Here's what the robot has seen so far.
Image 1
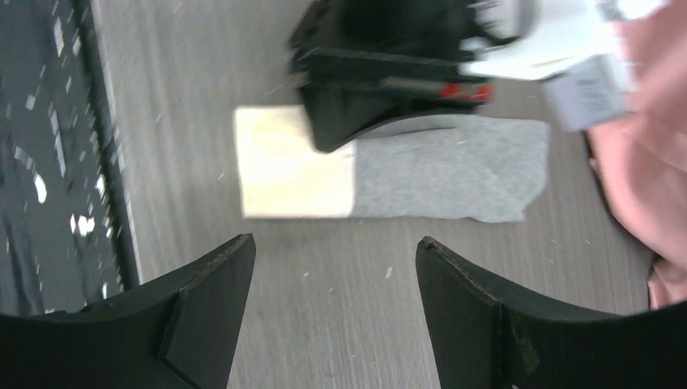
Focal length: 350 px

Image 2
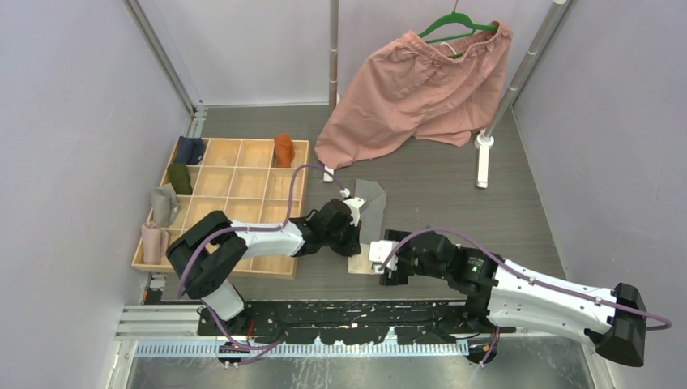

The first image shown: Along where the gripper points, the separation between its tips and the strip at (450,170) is 13.0 cm.
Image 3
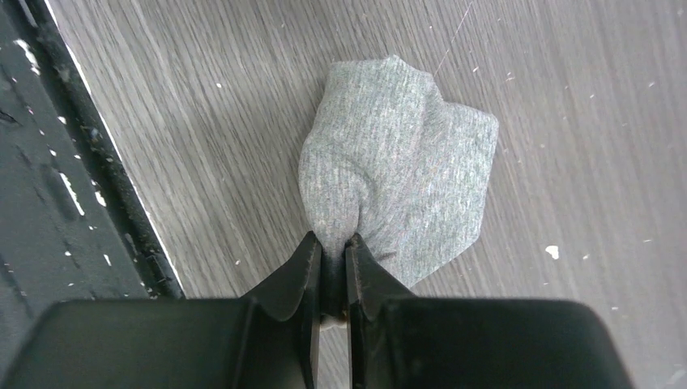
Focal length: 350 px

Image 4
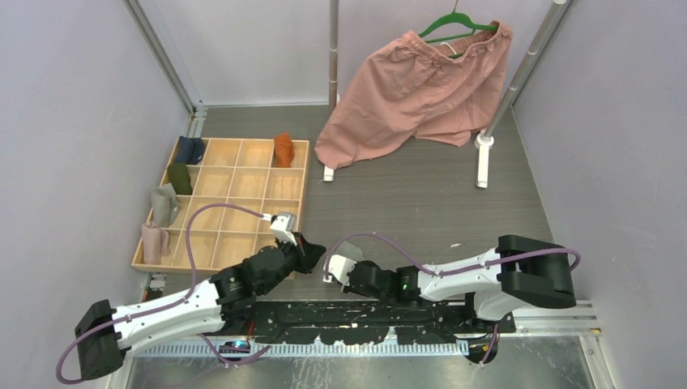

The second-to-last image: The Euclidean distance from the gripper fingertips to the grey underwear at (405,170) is 4.4 cm.
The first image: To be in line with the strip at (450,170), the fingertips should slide 9.9 cm right.
